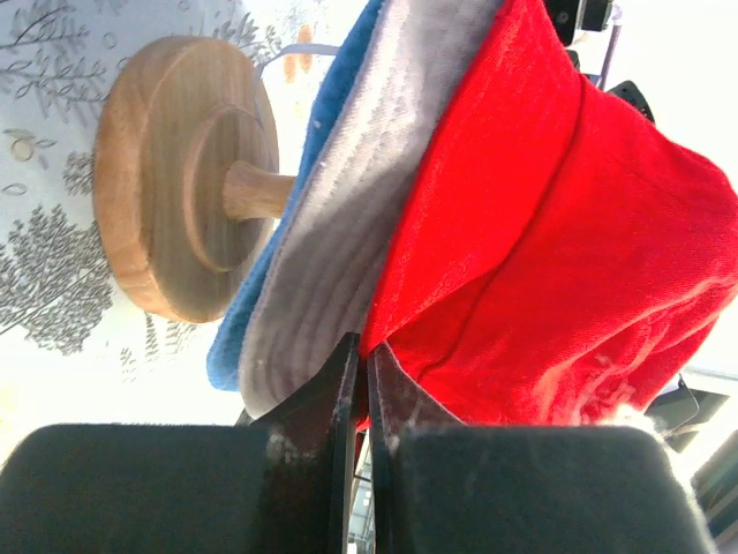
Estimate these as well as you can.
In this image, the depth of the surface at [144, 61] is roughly 19 cm.
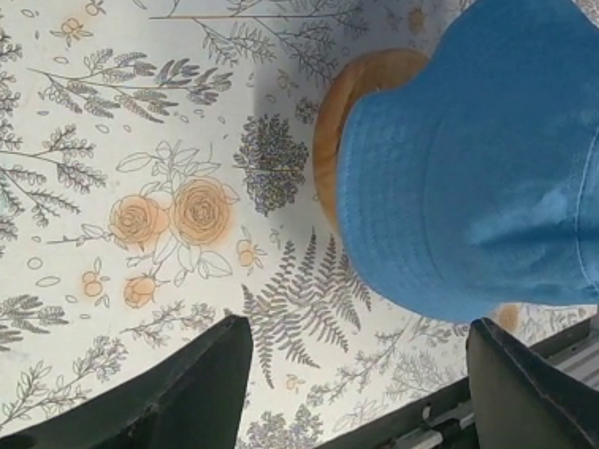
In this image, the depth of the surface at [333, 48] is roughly 43 cm.
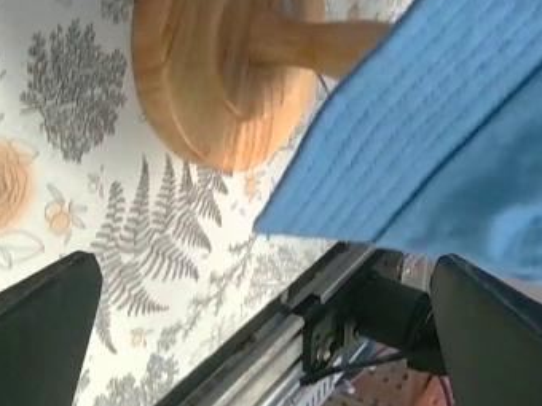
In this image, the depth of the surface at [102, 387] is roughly 35 cm.
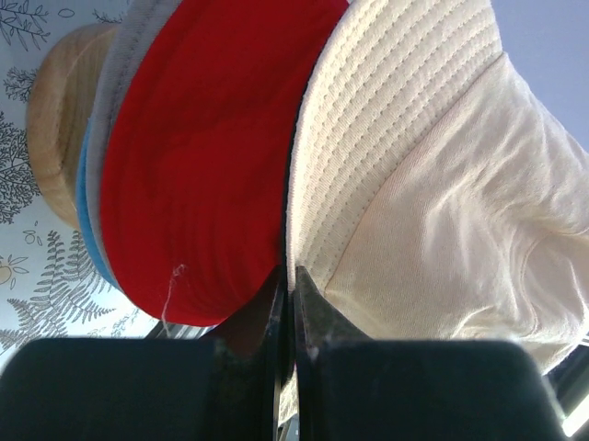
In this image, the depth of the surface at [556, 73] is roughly 59 cm.
